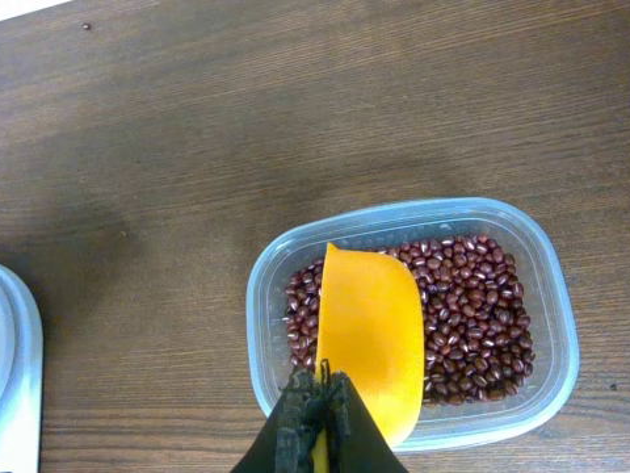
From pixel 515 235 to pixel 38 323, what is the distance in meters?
0.348

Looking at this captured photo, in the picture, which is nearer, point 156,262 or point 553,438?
point 553,438

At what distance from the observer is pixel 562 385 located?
0.190 metres

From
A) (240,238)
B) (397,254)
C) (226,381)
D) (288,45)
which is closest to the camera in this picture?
(397,254)

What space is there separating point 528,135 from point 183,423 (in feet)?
1.036

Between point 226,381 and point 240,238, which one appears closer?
point 226,381

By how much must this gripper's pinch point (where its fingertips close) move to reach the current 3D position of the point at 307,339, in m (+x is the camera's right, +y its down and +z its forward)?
(-0.006, 0.025, 0.153)

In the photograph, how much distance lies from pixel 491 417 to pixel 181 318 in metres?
0.221

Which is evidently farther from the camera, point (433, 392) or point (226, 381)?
point (226, 381)

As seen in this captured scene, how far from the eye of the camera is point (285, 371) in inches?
9.56

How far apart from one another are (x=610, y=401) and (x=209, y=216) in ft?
0.970

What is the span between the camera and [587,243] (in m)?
0.268

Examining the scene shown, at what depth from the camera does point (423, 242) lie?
9.72 inches

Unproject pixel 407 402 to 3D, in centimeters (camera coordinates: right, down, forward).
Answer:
(2.5, 4.4, 11.3)

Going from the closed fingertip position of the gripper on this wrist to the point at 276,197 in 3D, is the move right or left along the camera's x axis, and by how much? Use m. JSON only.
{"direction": "left", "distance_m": 0.031}

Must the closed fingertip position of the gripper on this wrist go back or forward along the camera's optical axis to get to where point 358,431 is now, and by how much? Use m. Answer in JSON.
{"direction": "back", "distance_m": 0.029}

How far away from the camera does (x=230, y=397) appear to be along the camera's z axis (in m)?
0.299

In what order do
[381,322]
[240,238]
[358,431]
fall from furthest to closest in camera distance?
[240,238], [381,322], [358,431]

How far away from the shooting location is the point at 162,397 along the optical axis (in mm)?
310

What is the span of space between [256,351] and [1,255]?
0.287m

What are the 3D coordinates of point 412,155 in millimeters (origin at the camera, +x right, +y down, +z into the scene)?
(72, -59, 309)

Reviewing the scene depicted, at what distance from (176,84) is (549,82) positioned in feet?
0.984

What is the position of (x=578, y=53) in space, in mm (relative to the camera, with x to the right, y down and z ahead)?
(189, -131, 298)

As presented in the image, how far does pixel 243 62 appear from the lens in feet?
1.196

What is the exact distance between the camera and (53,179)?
38.2 cm

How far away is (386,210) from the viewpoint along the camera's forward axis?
0.228 metres

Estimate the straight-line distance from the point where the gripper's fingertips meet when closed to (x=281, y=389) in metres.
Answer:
0.147
